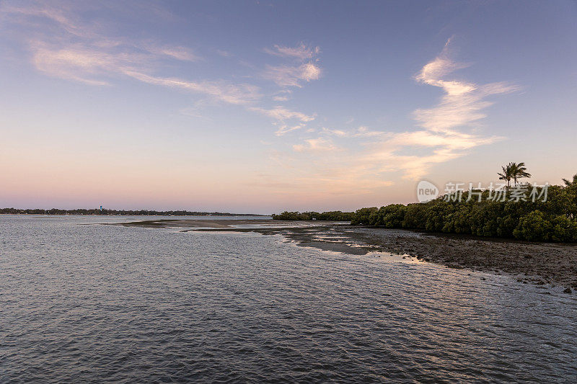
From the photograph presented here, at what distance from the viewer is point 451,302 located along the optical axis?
24500mm

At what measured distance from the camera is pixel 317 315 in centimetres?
2170

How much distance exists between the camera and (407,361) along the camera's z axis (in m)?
15.1

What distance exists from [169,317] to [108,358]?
5998 mm

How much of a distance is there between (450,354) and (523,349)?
4.27 m

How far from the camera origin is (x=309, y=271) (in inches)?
1444

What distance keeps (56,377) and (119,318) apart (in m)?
7.78

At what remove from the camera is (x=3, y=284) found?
29219 mm

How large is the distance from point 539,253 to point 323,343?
53635 mm

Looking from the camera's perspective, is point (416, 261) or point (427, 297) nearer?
point (427, 297)

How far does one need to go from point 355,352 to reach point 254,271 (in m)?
22.6

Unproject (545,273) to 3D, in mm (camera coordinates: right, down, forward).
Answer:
(30211, 9576, 35312)

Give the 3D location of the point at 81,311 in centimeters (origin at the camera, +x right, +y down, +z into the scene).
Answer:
(-1519, 877, 2202)

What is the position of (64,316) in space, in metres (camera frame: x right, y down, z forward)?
(-15.57, 8.67, 20.89)

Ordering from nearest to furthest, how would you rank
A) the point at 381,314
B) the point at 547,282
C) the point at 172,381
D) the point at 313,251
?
the point at 172,381 < the point at 381,314 < the point at 547,282 < the point at 313,251

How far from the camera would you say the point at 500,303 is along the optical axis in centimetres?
2398

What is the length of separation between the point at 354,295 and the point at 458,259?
93.9 ft

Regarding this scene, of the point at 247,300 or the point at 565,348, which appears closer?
the point at 565,348

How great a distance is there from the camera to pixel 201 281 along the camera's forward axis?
31.8m

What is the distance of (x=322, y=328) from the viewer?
19.2 m

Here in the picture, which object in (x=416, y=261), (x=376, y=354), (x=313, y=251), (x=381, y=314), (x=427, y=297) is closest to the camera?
(x=376, y=354)

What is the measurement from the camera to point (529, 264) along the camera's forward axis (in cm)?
4091

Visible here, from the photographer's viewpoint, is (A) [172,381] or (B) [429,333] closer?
(A) [172,381]
